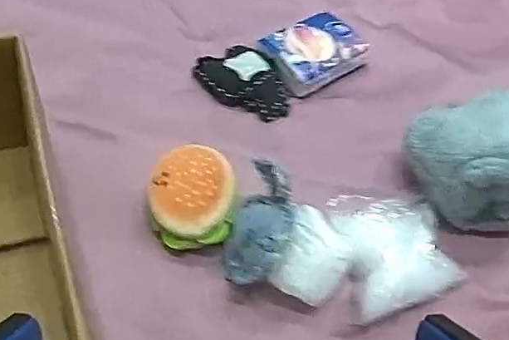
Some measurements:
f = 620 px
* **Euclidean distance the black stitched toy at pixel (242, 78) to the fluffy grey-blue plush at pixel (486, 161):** 17.3 cm
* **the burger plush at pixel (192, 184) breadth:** 5.0 cm
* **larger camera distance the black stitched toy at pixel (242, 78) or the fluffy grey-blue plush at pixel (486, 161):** the black stitched toy
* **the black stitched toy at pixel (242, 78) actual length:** 6.8 cm
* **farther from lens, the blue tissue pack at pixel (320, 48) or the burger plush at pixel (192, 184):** the blue tissue pack
